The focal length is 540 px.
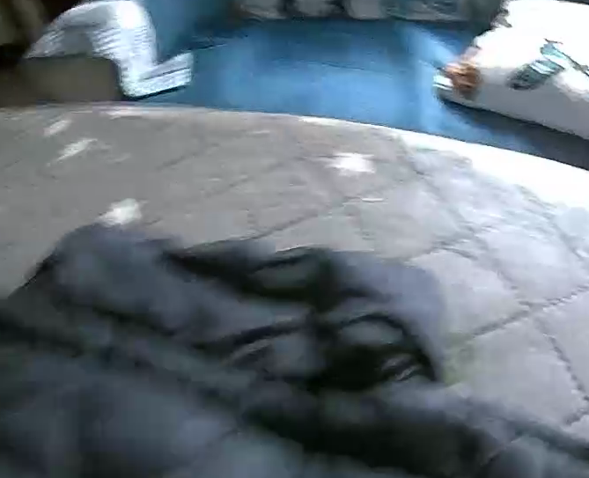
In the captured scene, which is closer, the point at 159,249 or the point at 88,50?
the point at 159,249

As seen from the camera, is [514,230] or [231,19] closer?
[514,230]

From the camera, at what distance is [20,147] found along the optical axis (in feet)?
1.43

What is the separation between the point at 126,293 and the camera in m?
0.18

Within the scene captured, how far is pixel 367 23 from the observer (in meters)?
1.27

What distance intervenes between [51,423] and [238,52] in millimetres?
1176

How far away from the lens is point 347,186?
0.906ft

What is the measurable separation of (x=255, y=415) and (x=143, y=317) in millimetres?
55

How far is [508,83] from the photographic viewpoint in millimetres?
866

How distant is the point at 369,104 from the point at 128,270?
0.83 metres

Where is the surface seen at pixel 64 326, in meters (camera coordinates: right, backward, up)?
(-0.079, -0.172, -0.027)

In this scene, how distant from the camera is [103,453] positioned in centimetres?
13.3

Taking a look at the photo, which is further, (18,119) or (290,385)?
(18,119)

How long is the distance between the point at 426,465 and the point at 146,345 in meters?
0.09

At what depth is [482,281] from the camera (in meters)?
0.22

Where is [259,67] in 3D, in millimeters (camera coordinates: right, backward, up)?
(-71, -1124, 375)

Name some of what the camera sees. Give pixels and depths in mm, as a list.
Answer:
- jacket (187, 458): 131 mm

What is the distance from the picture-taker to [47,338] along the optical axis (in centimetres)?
16.9
